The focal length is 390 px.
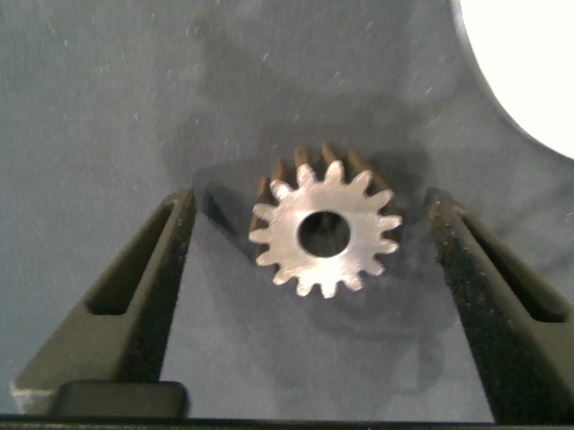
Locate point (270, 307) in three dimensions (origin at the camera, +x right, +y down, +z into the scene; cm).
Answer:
(-0.6, 3.5, 14.8)

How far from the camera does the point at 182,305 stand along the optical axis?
0.483 ft

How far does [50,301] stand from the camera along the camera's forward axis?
0.14 m

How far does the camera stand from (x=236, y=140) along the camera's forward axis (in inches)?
4.83

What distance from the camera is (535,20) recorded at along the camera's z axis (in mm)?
105

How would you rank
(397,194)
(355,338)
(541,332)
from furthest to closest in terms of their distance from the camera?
1. (355,338)
2. (397,194)
3. (541,332)

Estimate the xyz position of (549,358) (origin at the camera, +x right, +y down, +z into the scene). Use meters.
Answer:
(0.046, 0.025, 0.069)

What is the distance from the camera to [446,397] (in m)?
0.17

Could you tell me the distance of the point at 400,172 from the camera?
128 millimetres

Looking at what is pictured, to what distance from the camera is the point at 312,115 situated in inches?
4.73

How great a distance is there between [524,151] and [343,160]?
0.06 metres

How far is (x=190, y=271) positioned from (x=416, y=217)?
0.08 metres

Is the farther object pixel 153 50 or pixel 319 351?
pixel 319 351

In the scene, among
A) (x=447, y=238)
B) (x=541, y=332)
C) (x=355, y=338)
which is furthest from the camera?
(x=355, y=338)

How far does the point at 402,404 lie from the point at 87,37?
182mm

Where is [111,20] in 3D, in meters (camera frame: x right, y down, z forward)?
(-0.050, -0.056, 0.109)

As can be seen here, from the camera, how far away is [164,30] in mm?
110

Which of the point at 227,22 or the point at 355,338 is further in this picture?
the point at 355,338

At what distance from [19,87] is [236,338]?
0.11 m

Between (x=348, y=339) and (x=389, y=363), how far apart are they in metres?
0.02

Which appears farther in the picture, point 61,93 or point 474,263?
point 61,93

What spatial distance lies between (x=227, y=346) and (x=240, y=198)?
64 millimetres

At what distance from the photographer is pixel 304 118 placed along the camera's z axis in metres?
0.12
